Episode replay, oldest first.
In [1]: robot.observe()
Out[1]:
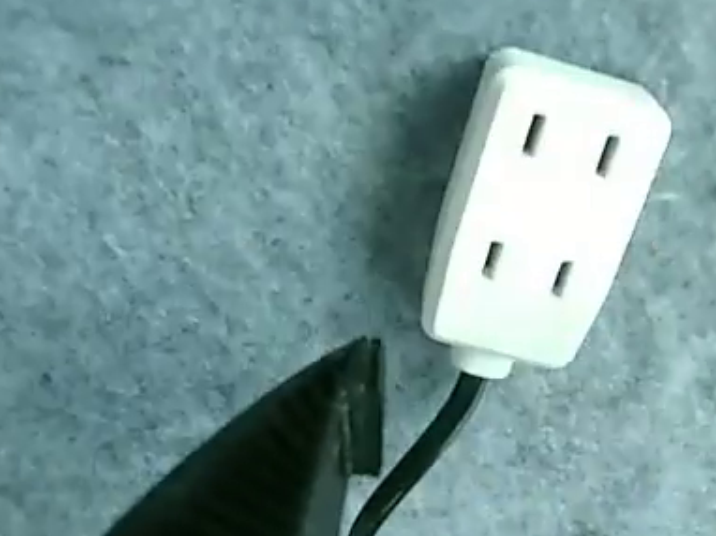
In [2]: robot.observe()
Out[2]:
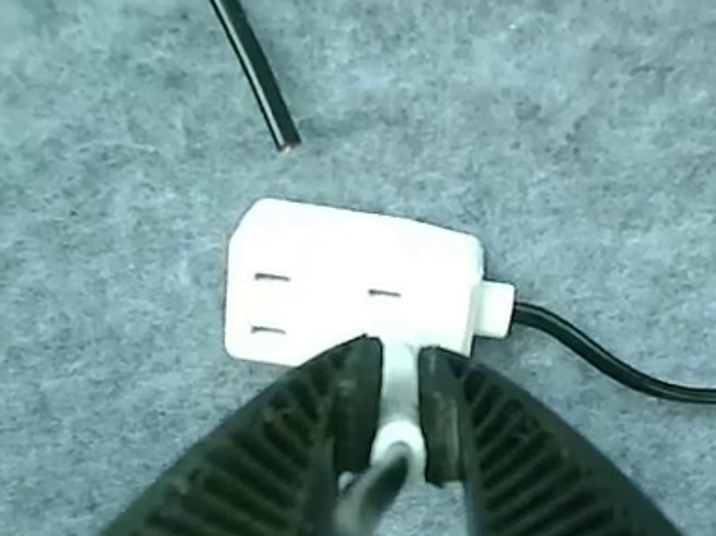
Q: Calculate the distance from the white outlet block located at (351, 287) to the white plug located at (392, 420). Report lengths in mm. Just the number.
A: 46
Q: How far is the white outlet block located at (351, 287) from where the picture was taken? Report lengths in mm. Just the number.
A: 165
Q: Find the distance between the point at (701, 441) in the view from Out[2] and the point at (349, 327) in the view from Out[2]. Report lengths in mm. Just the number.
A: 86
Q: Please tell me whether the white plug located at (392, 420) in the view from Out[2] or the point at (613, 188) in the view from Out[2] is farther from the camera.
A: point at (613, 188) in the view from Out[2]
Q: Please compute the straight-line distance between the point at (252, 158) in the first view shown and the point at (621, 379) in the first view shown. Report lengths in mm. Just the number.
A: 84
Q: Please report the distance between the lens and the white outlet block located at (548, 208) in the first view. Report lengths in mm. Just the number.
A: 133
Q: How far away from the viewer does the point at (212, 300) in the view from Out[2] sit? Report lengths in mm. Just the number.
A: 192
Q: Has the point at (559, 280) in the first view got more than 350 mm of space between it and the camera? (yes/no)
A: no
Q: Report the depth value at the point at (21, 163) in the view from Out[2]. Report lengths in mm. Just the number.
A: 183
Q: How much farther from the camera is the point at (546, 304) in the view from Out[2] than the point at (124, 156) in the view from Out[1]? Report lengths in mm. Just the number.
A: 28
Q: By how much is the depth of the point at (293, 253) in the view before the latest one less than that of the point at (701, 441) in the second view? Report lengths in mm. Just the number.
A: 29
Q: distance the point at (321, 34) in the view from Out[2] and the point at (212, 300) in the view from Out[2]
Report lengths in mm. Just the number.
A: 65
